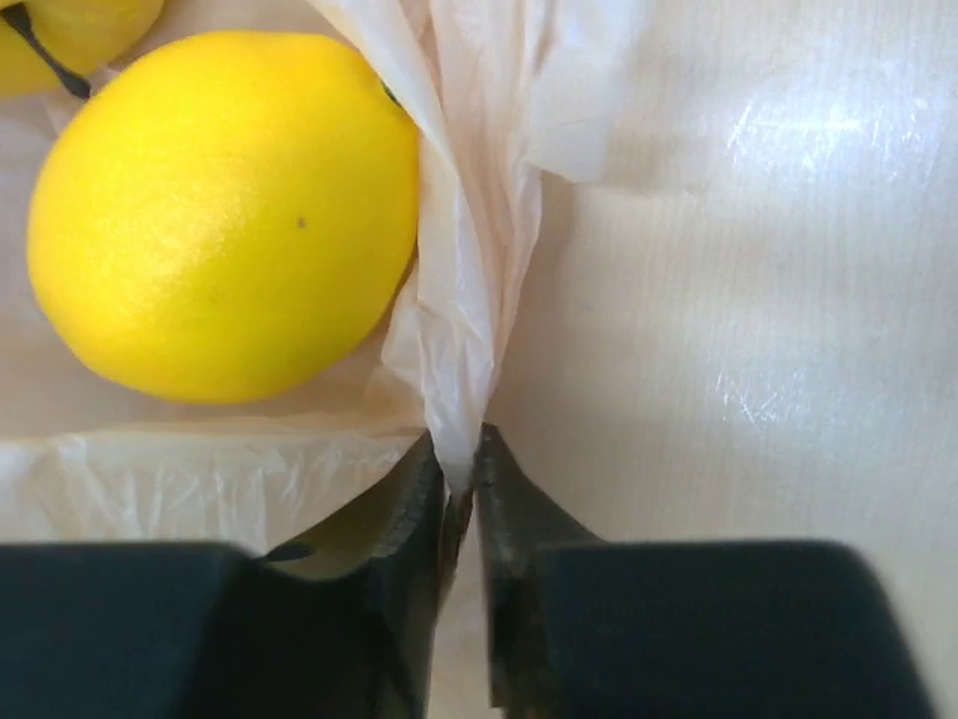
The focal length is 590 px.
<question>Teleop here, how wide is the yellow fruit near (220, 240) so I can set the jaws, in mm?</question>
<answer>I'd estimate 73 mm.</answer>
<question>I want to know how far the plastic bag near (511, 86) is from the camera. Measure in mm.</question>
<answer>Roughly 128 mm.</answer>
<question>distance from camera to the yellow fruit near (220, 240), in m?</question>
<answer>Depth: 0.101 m.</answer>
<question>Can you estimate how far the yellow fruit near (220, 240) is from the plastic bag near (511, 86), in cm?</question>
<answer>I'd say 7.0 cm.</answer>
